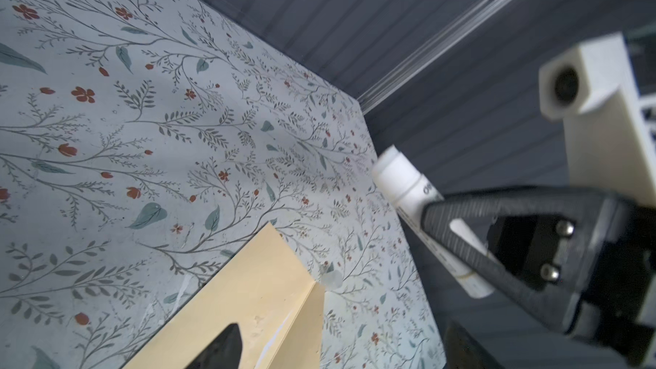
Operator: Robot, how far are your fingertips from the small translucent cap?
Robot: 0.288 meters
